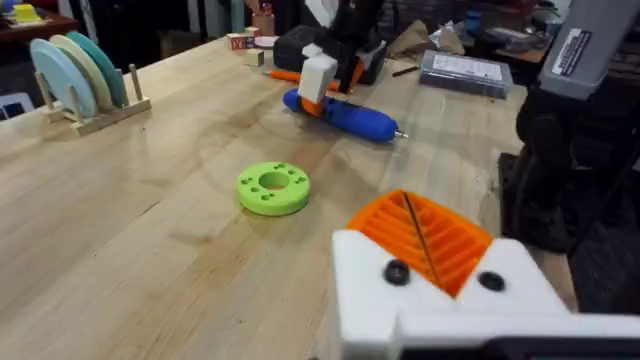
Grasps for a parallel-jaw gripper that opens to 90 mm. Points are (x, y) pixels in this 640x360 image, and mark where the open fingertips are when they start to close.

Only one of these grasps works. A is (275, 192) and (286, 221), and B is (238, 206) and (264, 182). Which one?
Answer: A

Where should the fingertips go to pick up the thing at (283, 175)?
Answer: [[235, 182], [277, 221]]

